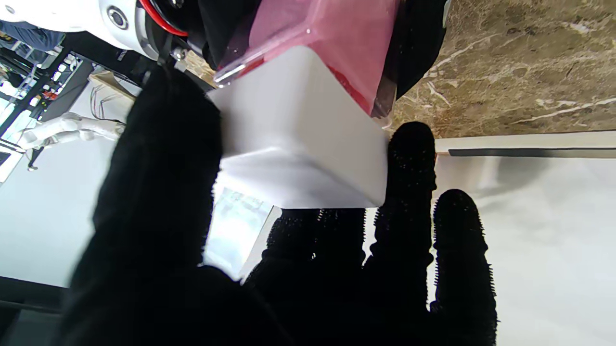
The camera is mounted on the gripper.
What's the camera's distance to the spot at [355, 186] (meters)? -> Approximately 0.096 meters.
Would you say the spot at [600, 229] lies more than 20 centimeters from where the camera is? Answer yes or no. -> Yes.
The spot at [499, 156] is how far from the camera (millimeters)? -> The spot at [499, 156] sits about 557 millimeters away.
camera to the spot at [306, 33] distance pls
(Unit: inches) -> Maybe 3.3 inches.
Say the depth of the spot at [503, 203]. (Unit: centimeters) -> Depth: 51.8 centimeters.
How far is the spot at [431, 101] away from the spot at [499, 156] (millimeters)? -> 226 millimeters or so.
